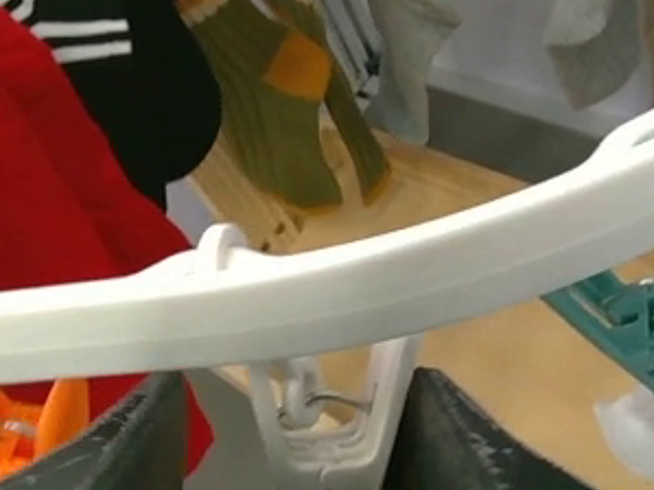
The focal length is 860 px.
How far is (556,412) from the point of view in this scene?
0.57m

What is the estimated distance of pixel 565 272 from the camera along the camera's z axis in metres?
0.11

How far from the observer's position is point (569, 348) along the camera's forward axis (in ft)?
1.95

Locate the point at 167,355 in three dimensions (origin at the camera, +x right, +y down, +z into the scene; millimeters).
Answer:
(-21, 14, 111)

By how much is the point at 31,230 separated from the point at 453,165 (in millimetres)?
429

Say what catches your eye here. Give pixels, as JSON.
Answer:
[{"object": "white clip", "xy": [331, 429]}]

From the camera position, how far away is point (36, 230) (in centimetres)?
32.6

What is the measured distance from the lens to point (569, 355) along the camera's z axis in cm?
59.1

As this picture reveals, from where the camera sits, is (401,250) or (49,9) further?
(49,9)

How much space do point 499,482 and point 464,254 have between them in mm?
27

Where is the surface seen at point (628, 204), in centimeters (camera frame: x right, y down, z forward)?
(3.7, -0.5, 10.4)

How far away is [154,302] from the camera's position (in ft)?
0.35

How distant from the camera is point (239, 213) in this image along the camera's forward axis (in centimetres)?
69.3

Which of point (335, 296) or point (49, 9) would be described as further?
point (49, 9)

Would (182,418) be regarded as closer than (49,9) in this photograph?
Yes

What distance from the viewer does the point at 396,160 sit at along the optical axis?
728mm

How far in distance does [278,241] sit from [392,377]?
601 mm
